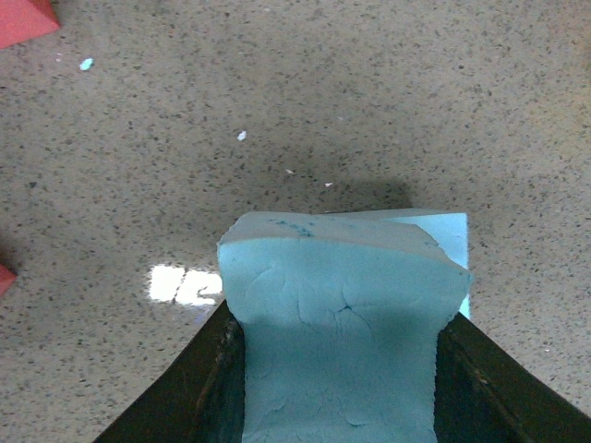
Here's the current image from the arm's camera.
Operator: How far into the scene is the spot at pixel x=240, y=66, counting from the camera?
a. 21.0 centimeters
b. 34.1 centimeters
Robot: a.
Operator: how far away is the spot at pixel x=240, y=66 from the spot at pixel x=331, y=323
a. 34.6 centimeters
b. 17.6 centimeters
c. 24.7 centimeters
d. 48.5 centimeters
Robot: b.
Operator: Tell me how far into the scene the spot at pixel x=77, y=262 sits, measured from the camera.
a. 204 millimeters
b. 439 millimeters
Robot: a.
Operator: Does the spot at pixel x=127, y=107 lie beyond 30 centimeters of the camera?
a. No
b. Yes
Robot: a.
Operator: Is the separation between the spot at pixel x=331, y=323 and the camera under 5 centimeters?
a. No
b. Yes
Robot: a.
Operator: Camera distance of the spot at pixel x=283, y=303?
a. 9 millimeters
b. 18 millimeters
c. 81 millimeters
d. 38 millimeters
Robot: c.
